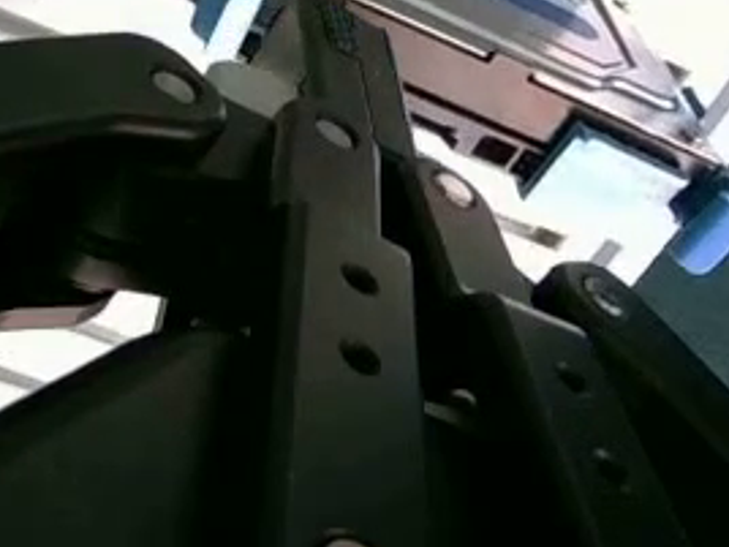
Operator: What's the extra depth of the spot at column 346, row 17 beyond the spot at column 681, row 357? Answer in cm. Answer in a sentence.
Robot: The difference in camera distance, the spot at column 346, row 17 minus the spot at column 681, row 357, is 3.7 cm.
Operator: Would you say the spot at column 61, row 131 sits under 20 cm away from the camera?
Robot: Yes
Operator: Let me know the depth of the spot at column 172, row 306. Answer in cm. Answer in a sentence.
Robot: From where the picture was taken, the spot at column 172, row 306 is about 11.1 cm away.
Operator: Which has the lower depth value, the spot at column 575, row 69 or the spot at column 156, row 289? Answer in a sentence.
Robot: Weighing the spot at column 575, row 69 against the spot at column 156, row 289 for camera distance, the nearer is the spot at column 156, row 289.
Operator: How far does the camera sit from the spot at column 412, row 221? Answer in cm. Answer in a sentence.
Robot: Seen from the camera, the spot at column 412, row 221 lies at a depth of 12.0 cm.
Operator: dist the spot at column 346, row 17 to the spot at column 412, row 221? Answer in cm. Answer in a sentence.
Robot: The Euclidean distance from the spot at column 346, row 17 to the spot at column 412, row 221 measures 4.9 cm.
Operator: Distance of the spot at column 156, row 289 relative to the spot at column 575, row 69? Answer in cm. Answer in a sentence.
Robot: A string stretched from the spot at column 575, row 69 to the spot at column 156, row 289 would measure 13.0 cm.
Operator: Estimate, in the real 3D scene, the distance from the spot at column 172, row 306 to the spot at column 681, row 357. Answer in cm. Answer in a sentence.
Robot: A straight line from the spot at column 172, row 306 to the spot at column 681, row 357 would be 5.4 cm long.
